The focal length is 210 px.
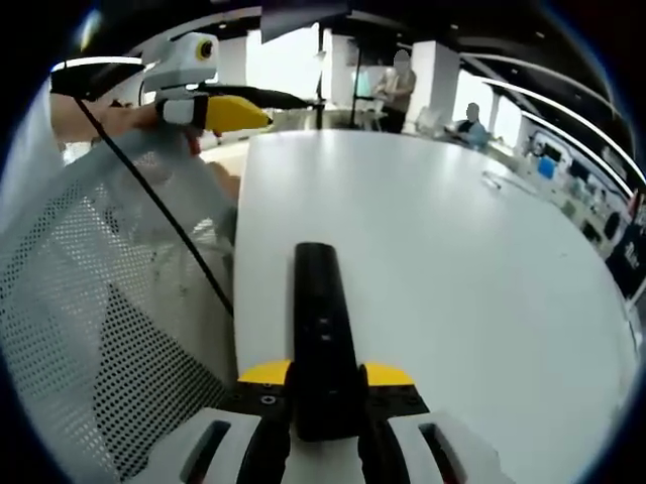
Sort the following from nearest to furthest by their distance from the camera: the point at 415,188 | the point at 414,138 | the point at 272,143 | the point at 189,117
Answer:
the point at 189,117 → the point at 415,188 → the point at 272,143 → the point at 414,138

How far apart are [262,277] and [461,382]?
0.585ft

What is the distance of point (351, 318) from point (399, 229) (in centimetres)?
13.0

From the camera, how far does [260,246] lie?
0.203m

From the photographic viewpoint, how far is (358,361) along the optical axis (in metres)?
0.128

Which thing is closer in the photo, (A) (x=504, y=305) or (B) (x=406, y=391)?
(B) (x=406, y=391)

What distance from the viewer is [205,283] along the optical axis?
0.170m

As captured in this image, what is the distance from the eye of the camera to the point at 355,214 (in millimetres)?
250

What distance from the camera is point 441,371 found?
0.389ft

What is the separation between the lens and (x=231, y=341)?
150 millimetres

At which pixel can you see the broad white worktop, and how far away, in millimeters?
(455, 262), 196 millimeters

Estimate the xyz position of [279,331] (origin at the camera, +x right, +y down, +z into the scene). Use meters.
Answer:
(-0.031, 0.049, 0.141)

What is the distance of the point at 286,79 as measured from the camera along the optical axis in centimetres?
259.4

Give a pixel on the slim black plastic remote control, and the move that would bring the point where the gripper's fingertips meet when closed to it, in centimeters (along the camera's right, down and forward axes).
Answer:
[321, 333], offset (-1.2, -1.3, -0.9)

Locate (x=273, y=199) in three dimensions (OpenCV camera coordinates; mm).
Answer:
(-66, -81, 271)

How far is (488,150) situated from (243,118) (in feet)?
11.119

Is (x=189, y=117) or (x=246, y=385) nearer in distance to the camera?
(x=246, y=385)

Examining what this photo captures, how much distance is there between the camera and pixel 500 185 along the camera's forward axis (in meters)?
0.428

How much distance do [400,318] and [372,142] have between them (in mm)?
565
